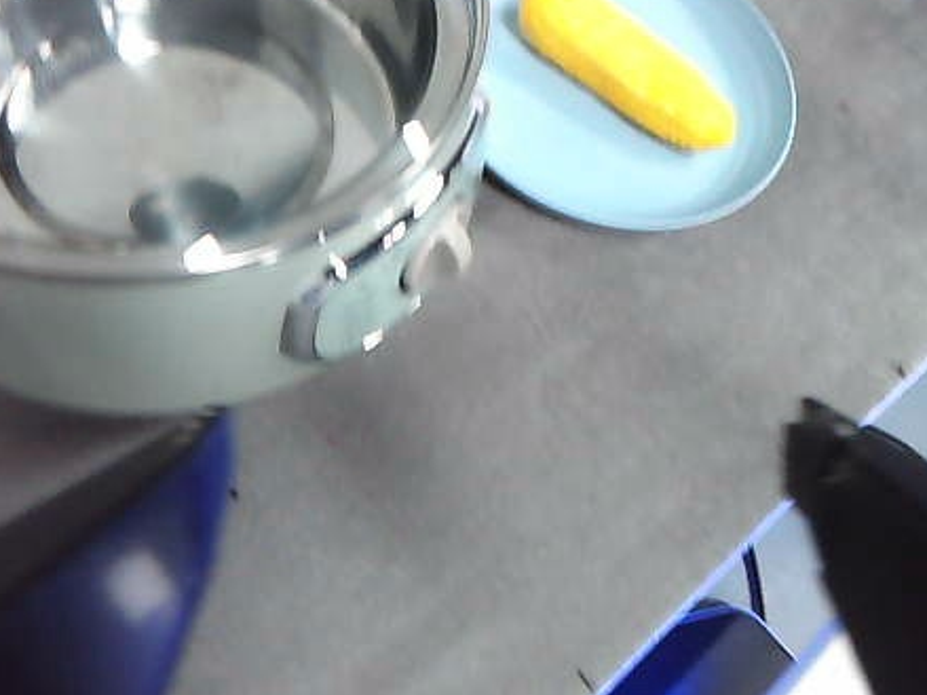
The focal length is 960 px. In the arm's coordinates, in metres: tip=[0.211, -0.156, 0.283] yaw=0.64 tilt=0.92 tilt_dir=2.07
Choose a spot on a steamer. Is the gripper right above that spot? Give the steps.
Steamer: pixel (140, 345)
Spot straight below the gripper: (387, 689)
Error right in the picture ~ -0.093 m
Error up in the picture ~ 0.090 m
Picture right, in the arm's axes = (cos(yaw), sin(yaw)) = (cos(0.64), sin(0.64)) = (0.802, 0.597)
Picture up, in the arm's axes = (-sin(yaw), cos(yaw)) = (-0.597, 0.802)
Move = error right * picture right + error up * picture up = -0.093 * (0.802, 0.597) + 0.090 * (-0.597, 0.802) = (-0.128, 0.017) m
New position = tip + move = (0.211, -0.156) + (-0.128, 0.017) = (0.083, -0.139) m
Length of the move = sqrt((-0.128)**2 + 0.017**2) = 0.129 m
Lined up (within 0.02 m)? 0.129 >= 0.02, so no
